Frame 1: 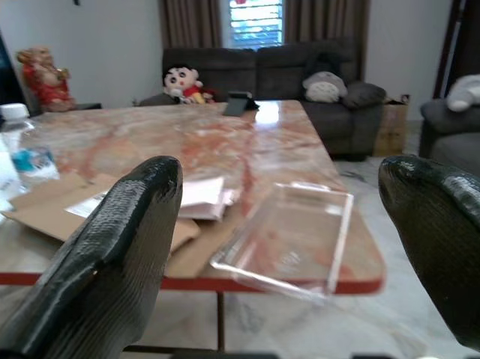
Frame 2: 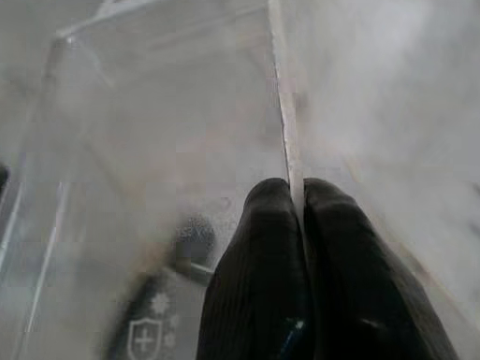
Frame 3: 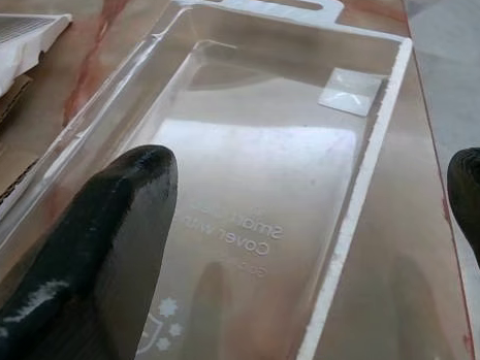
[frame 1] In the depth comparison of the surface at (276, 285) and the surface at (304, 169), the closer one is the surface at (276, 285).
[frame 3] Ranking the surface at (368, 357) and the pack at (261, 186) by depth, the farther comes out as the pack at (261, 186).
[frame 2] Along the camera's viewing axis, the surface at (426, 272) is 27.5 in out.
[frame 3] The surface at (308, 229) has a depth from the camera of 5.3 in.
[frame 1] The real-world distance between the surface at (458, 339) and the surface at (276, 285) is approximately 7.9 in.
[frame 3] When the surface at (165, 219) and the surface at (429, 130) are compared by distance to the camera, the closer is the surface at (165, 219).
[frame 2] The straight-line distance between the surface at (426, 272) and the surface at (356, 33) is 17.5 in.
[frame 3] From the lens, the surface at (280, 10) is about 7.7 in away.
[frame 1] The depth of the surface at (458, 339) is 2.8 in.
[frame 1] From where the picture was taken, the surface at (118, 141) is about 28.6 in away.
